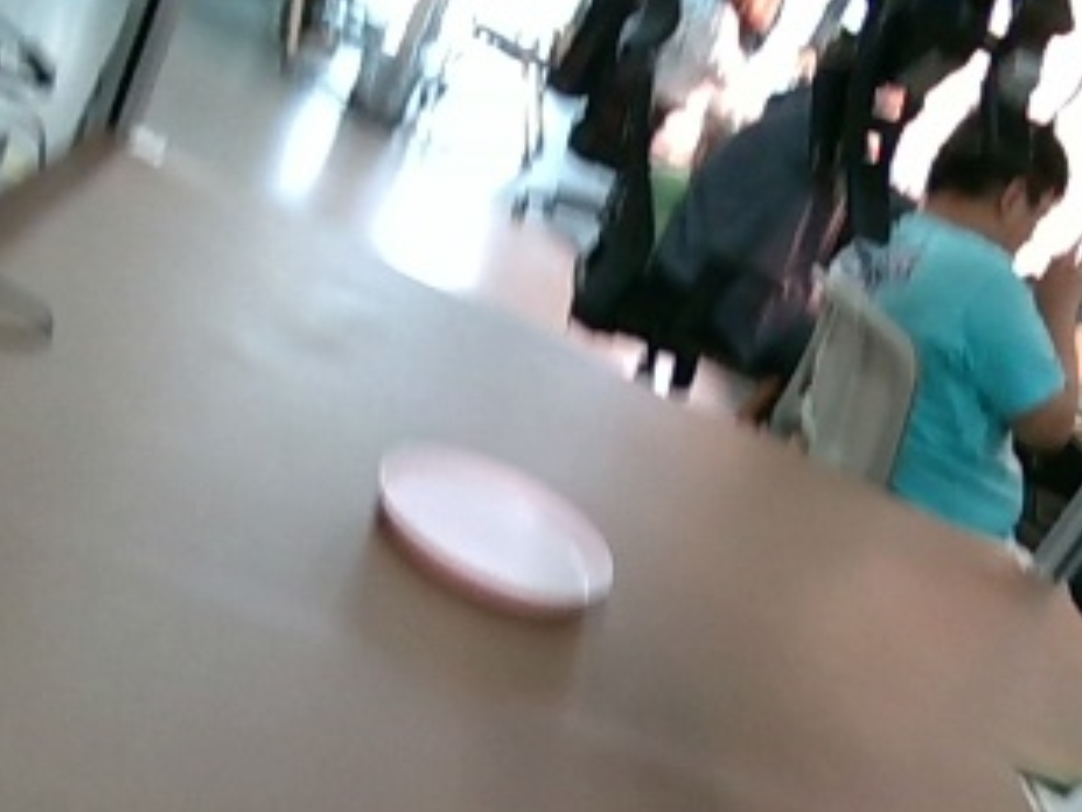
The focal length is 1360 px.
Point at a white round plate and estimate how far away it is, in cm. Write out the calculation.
Pixel: (477, 523)
Edges: (379, 475), (608, 590)
Size in the image = sqrt((608 - 379)^2 + (590 - 475)^2) = 256 px
Actual size: about 18.5 cm
Depth = focal length * actual size / size in the image = 1360 * 18.5 / 256 = 98.3 cm
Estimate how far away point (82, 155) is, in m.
1.274
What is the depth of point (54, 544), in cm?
74.0
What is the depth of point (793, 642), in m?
1.146
